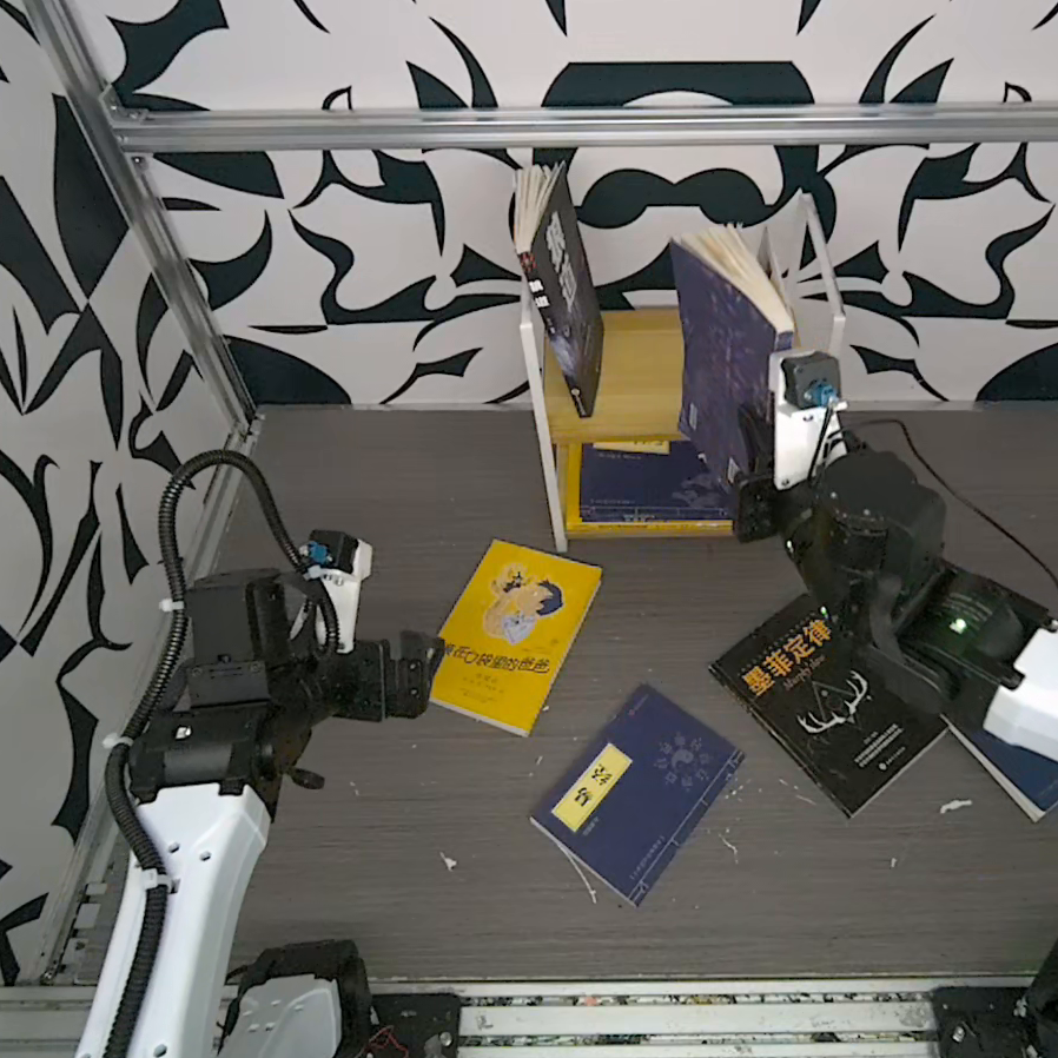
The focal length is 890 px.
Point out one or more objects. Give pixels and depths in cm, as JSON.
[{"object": "aluminium frame", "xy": [145, 131], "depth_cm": 95.1}]
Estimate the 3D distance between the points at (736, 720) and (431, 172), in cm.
70.0
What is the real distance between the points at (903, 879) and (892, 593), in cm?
46.3
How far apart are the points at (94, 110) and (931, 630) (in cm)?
96.2
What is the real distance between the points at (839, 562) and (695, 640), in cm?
48.2
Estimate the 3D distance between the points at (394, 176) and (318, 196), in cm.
9.3
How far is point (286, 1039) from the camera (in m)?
0.578
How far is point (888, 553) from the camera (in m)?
0.515
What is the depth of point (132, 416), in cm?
103.0
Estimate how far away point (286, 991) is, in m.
0.625
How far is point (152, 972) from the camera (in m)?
0.435
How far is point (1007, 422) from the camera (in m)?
1.257
